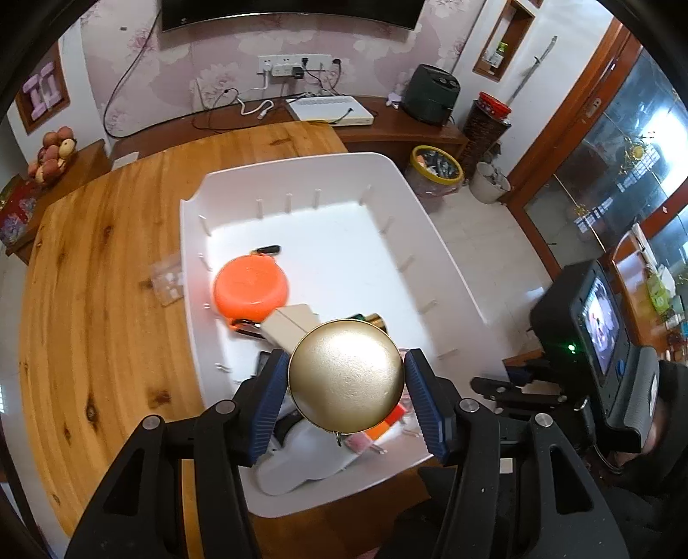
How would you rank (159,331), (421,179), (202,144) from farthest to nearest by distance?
(421,179) > (202,144) > (159,331)

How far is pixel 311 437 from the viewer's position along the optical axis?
183 millimetres

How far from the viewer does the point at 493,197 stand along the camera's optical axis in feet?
4.70

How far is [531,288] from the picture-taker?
128.5 centimetres

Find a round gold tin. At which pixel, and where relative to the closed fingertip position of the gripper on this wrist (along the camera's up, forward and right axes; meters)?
(346, 383), offset (-0.005, -0.024, 0.001)

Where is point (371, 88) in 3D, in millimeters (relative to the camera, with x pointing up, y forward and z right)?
(1049, 1101, 140)

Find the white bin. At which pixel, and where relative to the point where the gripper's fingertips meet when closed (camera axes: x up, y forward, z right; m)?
(447, 258), offset (0.064, 0.117, 0.102)

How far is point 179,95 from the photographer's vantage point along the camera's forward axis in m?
0.74

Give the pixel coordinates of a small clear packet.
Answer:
[168,280]

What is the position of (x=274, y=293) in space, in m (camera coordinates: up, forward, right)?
(-0.005, 0.238, -0.065)

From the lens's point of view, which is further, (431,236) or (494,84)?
(494,84)

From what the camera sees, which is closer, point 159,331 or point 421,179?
point 159,331

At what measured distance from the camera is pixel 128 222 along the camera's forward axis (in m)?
0.28

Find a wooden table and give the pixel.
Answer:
[99, 301]

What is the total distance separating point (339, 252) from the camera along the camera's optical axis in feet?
1.06

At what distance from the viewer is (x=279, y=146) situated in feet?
1.30

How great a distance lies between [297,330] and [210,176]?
0.605 feet

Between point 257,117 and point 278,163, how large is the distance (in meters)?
0.89

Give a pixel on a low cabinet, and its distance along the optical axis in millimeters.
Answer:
(387, 125), 1030 millimeters

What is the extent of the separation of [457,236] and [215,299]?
4.354ft

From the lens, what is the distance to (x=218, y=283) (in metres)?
0.23

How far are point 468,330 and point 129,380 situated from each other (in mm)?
367
